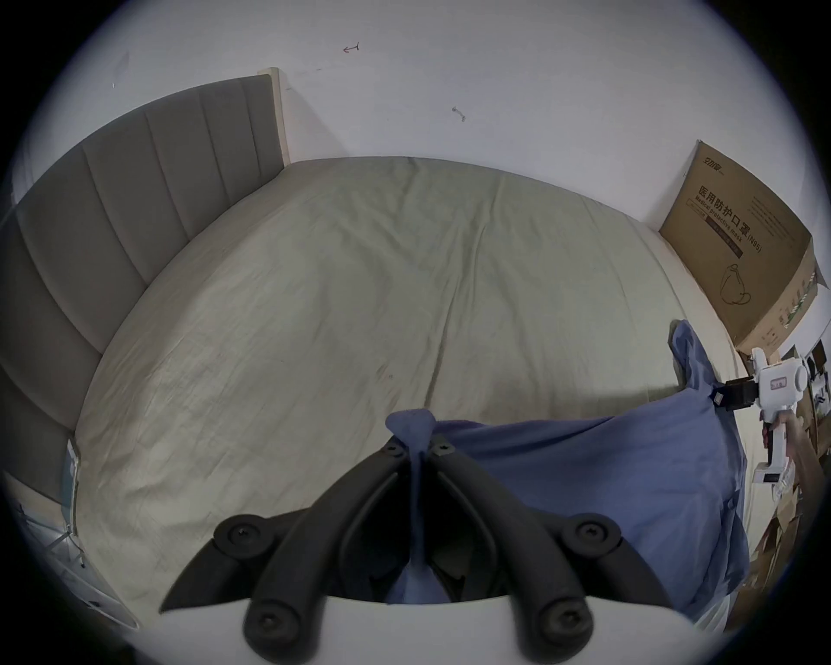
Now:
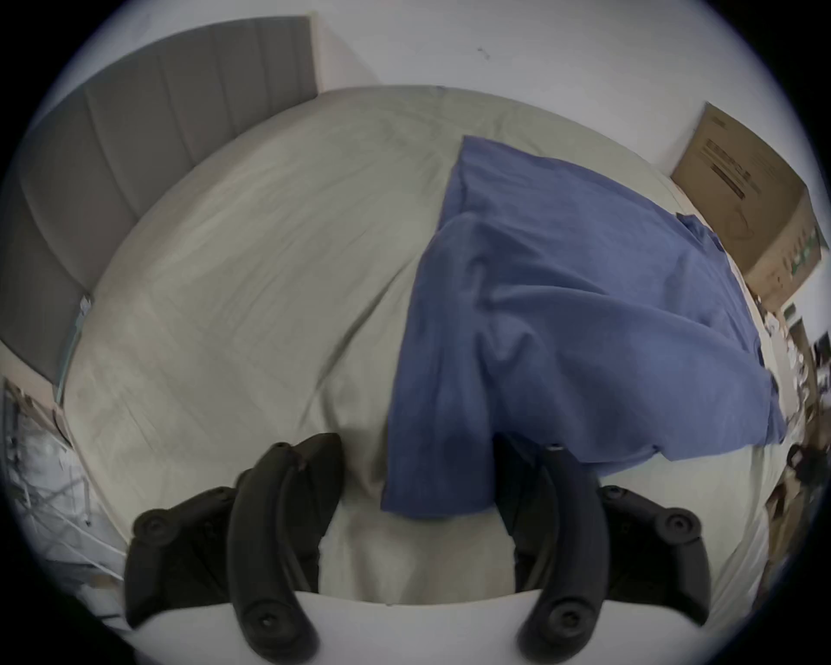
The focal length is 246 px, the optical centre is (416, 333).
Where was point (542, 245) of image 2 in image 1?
hidden
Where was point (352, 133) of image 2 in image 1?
[278, 327]
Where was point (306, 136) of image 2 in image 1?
[234, 315]
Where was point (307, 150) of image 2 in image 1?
[231, 363]
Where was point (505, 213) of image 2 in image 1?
hidden
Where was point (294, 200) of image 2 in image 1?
[227, 478]
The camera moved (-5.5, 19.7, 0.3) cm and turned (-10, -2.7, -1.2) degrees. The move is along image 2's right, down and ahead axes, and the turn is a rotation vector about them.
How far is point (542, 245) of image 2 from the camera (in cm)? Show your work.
Match in image 1: hidden, so can't triangulate
Depth by eye ≈ 15.8 cm
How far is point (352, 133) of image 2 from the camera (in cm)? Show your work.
Match in image 1: (278, 327)
Lens distortion: too large to triangulate
Depth by eye ≈ 23.2 cm
